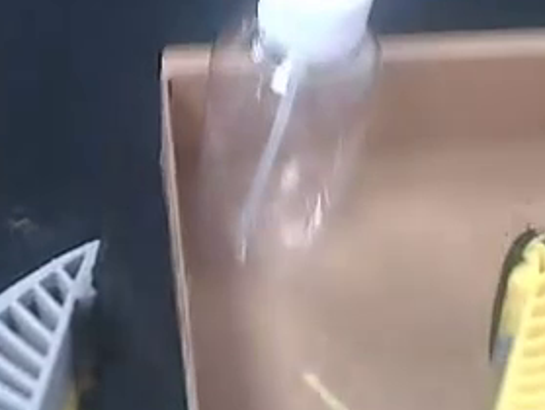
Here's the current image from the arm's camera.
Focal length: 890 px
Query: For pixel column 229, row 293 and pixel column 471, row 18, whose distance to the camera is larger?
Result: pixel column 471, row 18
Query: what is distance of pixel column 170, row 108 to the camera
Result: about 25 centimeters
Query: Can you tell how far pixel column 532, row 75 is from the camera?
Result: about 26 centimeters
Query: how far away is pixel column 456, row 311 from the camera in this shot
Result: about 27 centimeters
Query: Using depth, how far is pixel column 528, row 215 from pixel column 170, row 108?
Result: about 12 centimeters
